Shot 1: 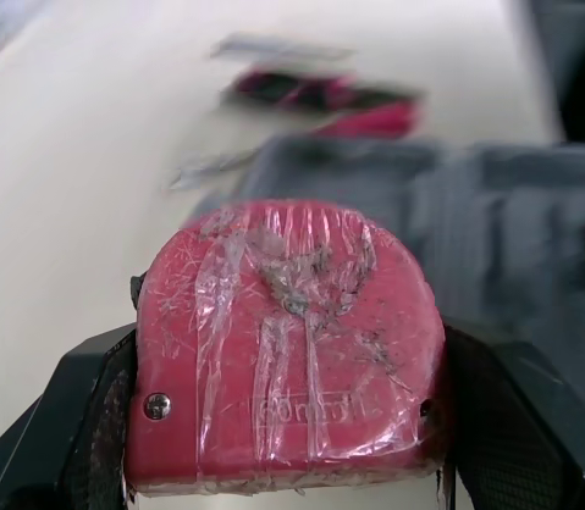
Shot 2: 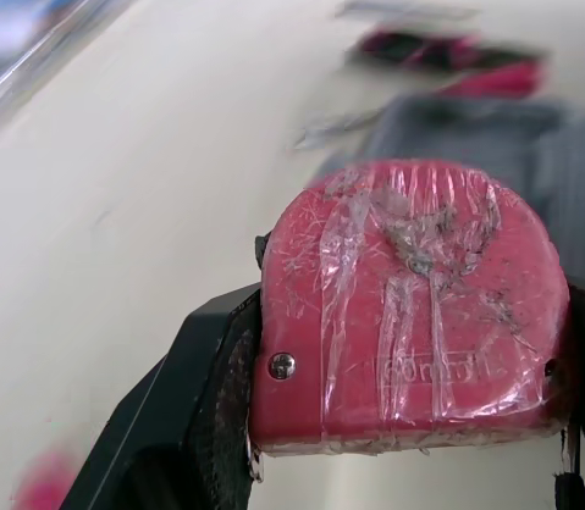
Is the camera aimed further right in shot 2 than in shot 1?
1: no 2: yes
1
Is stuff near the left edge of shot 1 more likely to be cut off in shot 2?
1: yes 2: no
2
